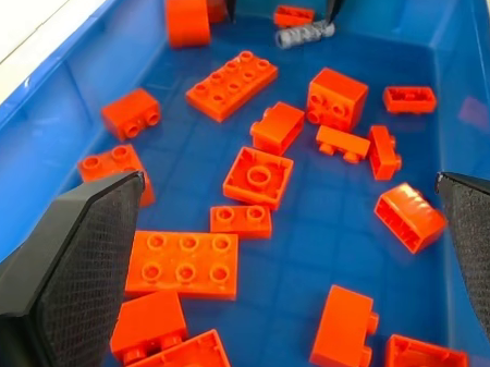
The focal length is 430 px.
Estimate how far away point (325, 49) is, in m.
0.319
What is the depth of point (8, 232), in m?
0.199
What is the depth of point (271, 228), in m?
0.218
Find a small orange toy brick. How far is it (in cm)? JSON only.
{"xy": [350, 319], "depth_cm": 17.5}
